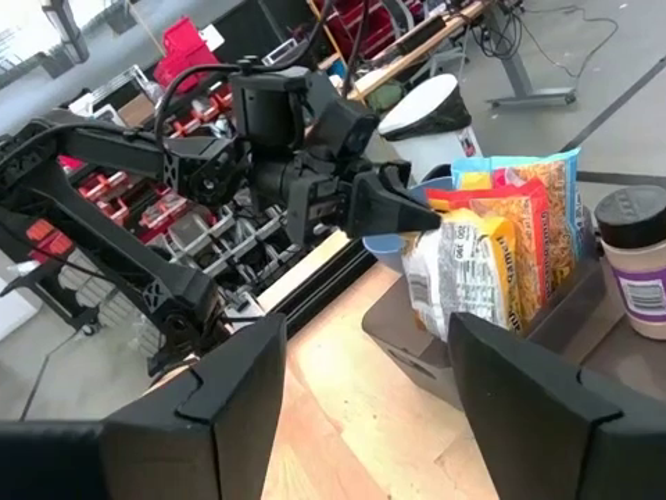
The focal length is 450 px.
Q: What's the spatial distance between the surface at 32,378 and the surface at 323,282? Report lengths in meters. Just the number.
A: 4.35
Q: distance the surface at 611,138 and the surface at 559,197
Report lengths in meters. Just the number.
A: 2.21
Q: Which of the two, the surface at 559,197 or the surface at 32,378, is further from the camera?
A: surface at 32,378
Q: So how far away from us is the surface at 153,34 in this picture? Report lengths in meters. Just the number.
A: 4.48
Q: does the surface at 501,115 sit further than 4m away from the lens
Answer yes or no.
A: No
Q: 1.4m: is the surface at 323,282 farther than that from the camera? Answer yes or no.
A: No
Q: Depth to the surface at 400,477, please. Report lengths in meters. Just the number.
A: 0.37
